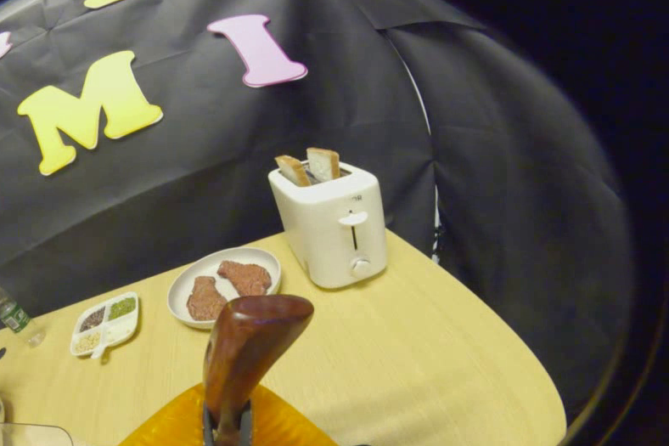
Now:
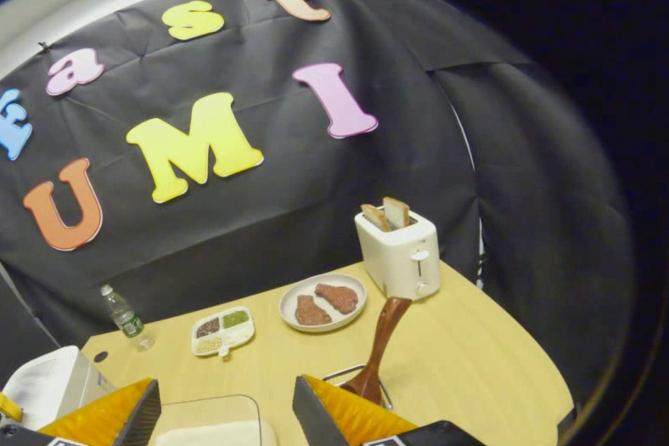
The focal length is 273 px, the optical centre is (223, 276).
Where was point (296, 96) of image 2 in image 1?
[209, 47]
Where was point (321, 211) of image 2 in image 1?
[234, 172]
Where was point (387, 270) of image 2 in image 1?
[306, 240]
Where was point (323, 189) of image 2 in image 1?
[234, 147]
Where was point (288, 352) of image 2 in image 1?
[173, 351]
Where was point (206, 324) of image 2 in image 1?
[92, 315]
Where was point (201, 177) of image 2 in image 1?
[91, 142]
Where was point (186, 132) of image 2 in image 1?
[78, 95]
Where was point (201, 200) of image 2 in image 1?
[93, 169]
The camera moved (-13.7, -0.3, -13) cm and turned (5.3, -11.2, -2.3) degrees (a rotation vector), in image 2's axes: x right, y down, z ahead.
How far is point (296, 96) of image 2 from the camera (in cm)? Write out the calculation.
Match in image 1: (209, 47)
Lens distortion: too large to triangulate
Depth by eye: about 63.1 cm
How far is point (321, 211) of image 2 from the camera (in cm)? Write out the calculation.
Match in image 1: (234, 172)
Lens distortion: too large to triangulate
Depth by eye: about 75.6 cm
